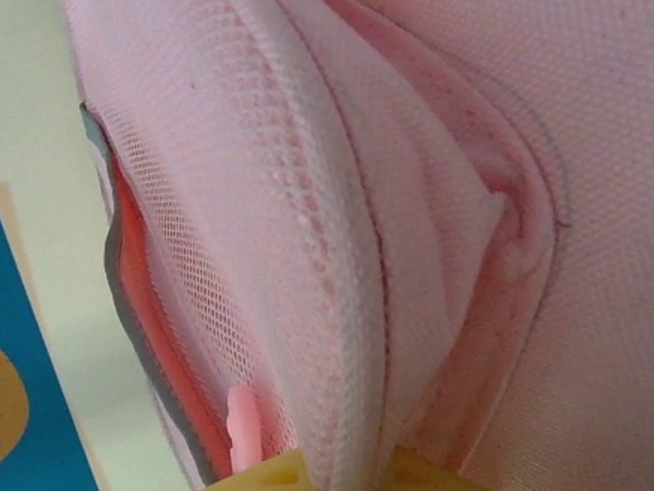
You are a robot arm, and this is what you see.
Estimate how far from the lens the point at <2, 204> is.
0.568 m

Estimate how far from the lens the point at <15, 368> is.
0.574 m

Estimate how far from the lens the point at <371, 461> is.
0.071 m

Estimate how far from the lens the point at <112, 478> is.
0.623 m

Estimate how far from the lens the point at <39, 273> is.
0.585 m

